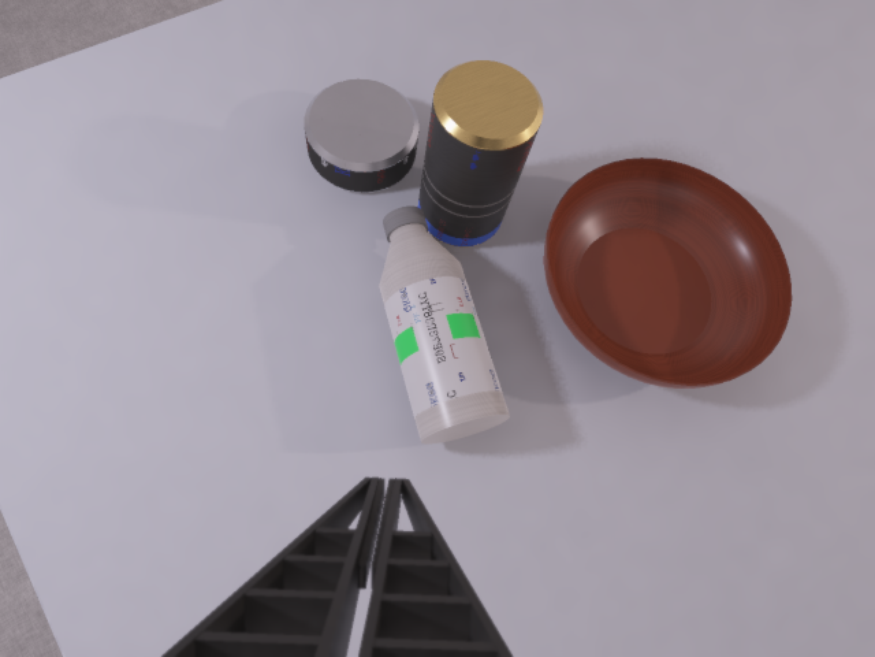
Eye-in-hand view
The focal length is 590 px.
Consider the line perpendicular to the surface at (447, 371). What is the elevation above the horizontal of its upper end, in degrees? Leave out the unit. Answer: 77
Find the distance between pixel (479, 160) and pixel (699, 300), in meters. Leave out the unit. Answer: 0.213
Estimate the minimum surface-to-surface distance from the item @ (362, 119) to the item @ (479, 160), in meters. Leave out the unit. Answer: 0.017
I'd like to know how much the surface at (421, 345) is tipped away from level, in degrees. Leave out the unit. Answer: 35
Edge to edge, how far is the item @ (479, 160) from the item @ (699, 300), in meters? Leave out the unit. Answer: 0.031
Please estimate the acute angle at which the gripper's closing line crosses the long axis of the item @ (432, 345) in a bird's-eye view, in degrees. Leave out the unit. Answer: 72
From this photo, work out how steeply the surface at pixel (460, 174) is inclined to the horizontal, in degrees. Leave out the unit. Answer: 90
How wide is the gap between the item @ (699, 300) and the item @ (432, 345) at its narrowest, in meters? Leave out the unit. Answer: 0.052
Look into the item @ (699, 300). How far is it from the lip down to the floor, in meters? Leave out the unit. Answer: 0.041
